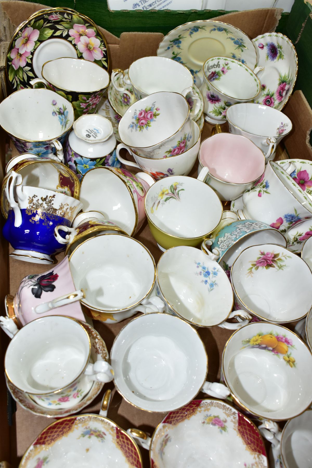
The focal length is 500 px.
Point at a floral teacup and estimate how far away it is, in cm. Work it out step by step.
Position in the image: (46, 359)
Edges: (8, 345), (109, 381)
Size in pixels = √((109 − 8)² + (381 − 345)²) = 107 px
Physical size ≈ 9.5 cm
Depth = focal length × physical size ÷ size in pixels = 500 × 9.5 ÷ 107 = 44.4 cm
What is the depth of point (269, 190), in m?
0.55
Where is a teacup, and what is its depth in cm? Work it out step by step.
Position in the image: (161, 363)
Edges: (117, 335), (225, 397)
Size in pixels = √((225 − 117)² + (397 − 335)²) = 125 px
Physical size ≈ 11.7 cm
Depth = focal length × physical size ÷ size in pixels = 500 × 11.7 ÷ 125 = 46.8 cm
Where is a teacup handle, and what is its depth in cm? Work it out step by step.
Position in the image: (19, 194)
Edges: (13, 170), (17, 227)
Size in pixels = √((17 − 13)² + (227 − 170)²) = 57 px
Physical size ≈ 5.4 cm
Depth = focal length × physical size ÷ size in pixels = 500 × 5.4 ÷ 57 = 47.4 cm
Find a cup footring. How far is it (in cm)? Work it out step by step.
Position in the image: (32, 256)
Edges: (10, 253), (53, 260)
Size in pixels = √((53 − 10)² + (260 − 253)²) = 44 px
Physical size ≈ 4.5 cm
Depth = focal length × physical size ÷ size in pixels = 500 × 4.5 ÷ 44 = 51.1 cm
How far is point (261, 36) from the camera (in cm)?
65.2
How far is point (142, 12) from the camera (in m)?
0.64
